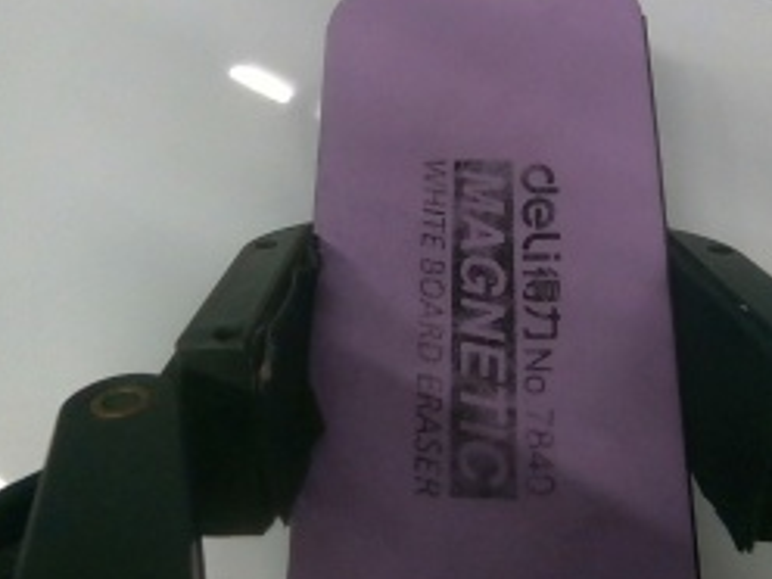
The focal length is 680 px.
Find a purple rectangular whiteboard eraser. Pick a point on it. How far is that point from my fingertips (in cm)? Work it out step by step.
Where the fingertips would meet: pixel (469, 297), depth ≈ 11.2 cm
Purple rectangular whiteboard eraser: pixel (493, 505), depth ≈ 7.8 cm
Forward = object depth − fingertip depth = 7.8 − 11.2 = -3.4 cm
Right of the fingertips ≈ 0.0 cm
Down from the fingertips ≈ 2.2 cm
Distance = √(forward² + right² + down²) = √((-3.4)² + 0.0² + 2.2²) = 4.0 cm
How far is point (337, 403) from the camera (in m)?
0.084
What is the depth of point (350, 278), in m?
0.088
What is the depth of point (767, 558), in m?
0.105
